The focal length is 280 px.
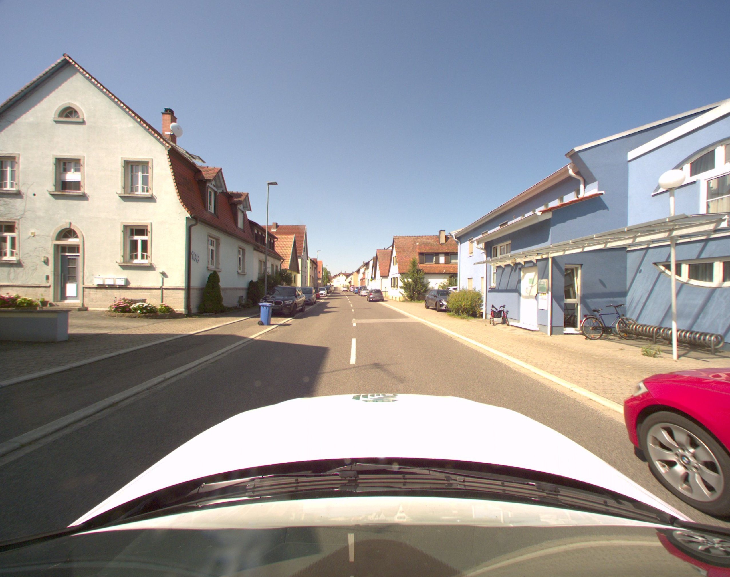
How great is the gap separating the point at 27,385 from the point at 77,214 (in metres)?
12.0

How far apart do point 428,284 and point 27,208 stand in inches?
1114

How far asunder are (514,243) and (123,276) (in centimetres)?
1682

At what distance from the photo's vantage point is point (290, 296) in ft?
51.5

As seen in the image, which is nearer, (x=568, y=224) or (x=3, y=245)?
(x=568, y=224)

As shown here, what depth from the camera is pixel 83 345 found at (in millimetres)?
6945

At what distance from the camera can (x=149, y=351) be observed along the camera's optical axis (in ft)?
22.0

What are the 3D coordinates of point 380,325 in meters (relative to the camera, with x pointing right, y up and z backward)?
(0.68, -1.55, -11.58)

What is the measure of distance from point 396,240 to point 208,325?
25.6 metres

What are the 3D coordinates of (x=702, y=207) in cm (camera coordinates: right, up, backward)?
(856, 201, -681)

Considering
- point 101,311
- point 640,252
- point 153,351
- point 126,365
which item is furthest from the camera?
point 101,311

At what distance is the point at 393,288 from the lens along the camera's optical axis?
3446cm

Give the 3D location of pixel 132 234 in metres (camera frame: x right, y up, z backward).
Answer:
(-10.45, 2.39, -12.79)

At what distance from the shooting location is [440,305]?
17291 mm

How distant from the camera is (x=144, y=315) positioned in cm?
1149

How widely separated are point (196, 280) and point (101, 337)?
5.98 m

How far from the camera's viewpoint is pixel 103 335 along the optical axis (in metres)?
8.46

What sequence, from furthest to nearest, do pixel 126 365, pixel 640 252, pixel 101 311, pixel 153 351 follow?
pixel 101 311
pixel 640 252
pixel 153 351
pixel 126 365

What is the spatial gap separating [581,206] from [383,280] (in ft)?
116

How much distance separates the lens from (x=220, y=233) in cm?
1626

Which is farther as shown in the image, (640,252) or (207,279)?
(207,279)

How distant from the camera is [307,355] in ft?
22.2

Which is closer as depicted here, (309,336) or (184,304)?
(309,336)
